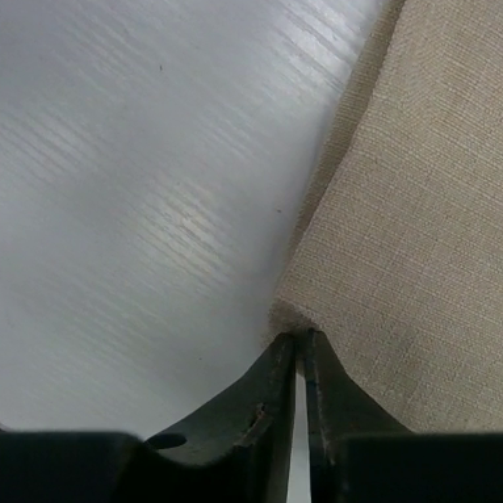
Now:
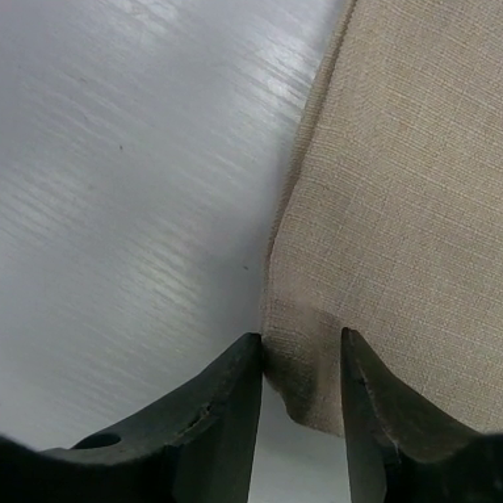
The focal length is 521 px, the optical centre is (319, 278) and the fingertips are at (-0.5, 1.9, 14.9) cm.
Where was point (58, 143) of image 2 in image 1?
[94, 56]
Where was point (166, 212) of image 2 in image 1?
[201, 140]
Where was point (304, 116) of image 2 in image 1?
[356, 69]
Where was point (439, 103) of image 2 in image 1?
[498, 74]
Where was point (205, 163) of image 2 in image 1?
[248, 93]
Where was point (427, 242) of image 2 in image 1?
[471, 222]
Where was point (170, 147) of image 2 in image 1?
[212, 72]
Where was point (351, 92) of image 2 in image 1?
[409, 59]
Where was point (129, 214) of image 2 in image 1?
[162, 140]
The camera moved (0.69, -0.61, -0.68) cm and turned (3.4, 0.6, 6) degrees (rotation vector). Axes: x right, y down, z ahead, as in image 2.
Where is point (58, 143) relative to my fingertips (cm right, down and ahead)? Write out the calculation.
Same point in image 1: (94, 56)
Lens distortion: small
Corrected for the turn = (94, 56) rotated by (-3.4, -0.6, -6) degrees = (72, 115)
Disparity in y = 115 - 143 = -28 px
Pixels from centre = 115 - 278 = -163 px
Depth = (focal length × move down - pixels from centre × move ahead) / disparity = (521 × (-0.61) - (-163) × (-0.68)) / (-28) = (-317.81 - 110.84) / (-28) = -428.65 / (-28) = 15.3 cm
Right of the camera = (x - centre x) × depth / focal length = (58 - 319) × 15.3 / 521 = -7.7 cm
Down from the camera = (y - centre y) × depth / focal length = (143 - 278) × 15.3 / 521 = -4.0 cm
From the fingertips = (right, down, depth) - fingertips = (-7.7, -4.0, 15.3) - (-0.5, 1.9, 14.9) = (-7.2, -5.9, 0.4) cm
Would the fingertips close on that exact spot? no
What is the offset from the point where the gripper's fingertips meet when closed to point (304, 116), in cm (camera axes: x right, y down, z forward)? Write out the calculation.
Same point in image 1: (356, 69)
Lens distortion: small
Corrected for the turn = (356, 69) rotated by (-3.4, -0.6, -6) degrees = (330, 102)
Disparity in x = 330 - 304 = 26 px
Pixels from centre = 330 - 319 = 11 px
Depth = (focal length × move right - pixels from centre × move ahead) / disparity = (521 × 0.69 - 11 × (-0.68)) / 26 = (359.49 - (-7.48)) / 26 = 366.97 / 26 = 14.1 cm
Right of the camera = (x - centre x) × depth / focal length = (304 - 319) × 14.1 / 521 = -0.4 cm
Down from the camera = (y - centre y) × depth / focal length = (116 - 278) × 14.1 / 521 = -4.4 cm
From the fingertips = (right, down, depth) - fingertips = (-0.4, -4.4, 14.1) - (-0.5, 1.9, 14.9) = (0.1, -6.3, -0.8) cm
Would the fingertips close on that exact spot? no
